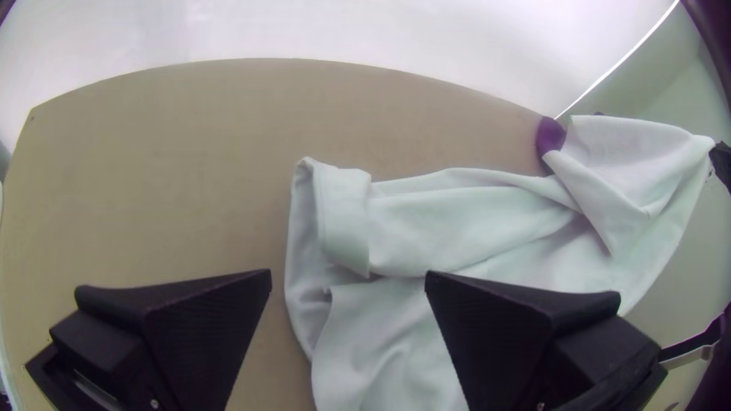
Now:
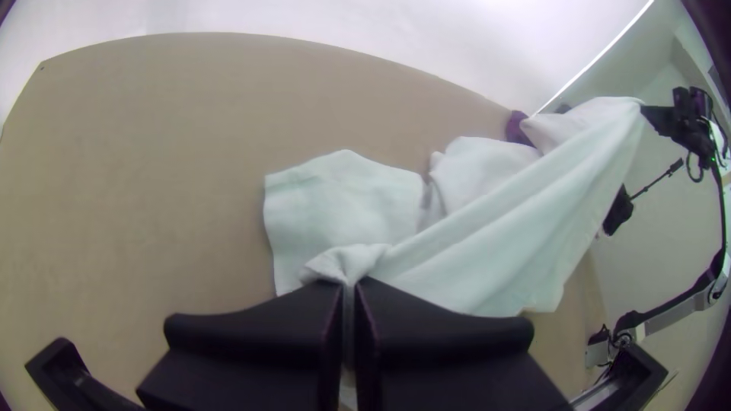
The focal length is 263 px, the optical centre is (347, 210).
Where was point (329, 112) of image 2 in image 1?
[329, 160]
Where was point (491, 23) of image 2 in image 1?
[517, 20]
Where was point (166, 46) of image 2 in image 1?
[148, 85]
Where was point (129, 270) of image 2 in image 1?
hidden
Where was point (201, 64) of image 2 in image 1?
[184, 108]
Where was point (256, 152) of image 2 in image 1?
[246, 227]
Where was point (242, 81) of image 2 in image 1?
[229, 128]
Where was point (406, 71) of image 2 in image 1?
[423, 84]
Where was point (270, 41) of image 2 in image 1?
[264, 65]
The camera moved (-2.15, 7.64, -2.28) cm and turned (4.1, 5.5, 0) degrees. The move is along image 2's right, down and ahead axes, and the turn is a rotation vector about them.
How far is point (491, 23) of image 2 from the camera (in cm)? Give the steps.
Match in image 1: (517, 20)
Lens distortion: too large to triangulate
Depth by eye: about 45.6 cm
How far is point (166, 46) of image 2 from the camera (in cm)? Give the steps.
Match in image 1: (148, 85)
Lens distortion: too large to triangulate
Depth by eye: about 22.0 cm
